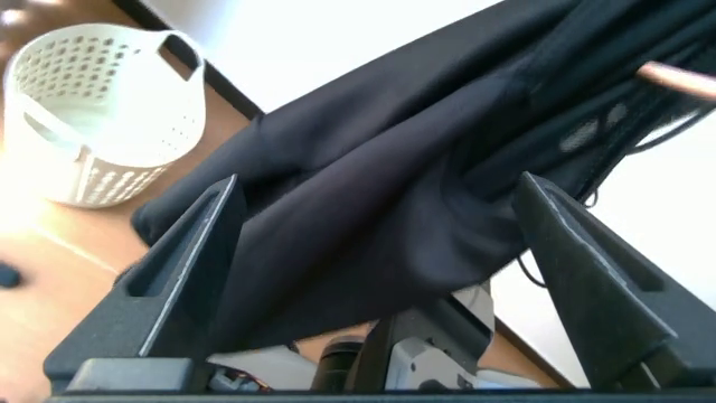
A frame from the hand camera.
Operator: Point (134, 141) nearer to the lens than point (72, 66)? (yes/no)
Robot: No
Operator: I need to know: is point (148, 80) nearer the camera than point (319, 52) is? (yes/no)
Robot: Yes
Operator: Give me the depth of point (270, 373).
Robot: Around 898 mm.
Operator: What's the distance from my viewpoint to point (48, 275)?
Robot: Approximately 899 mm.
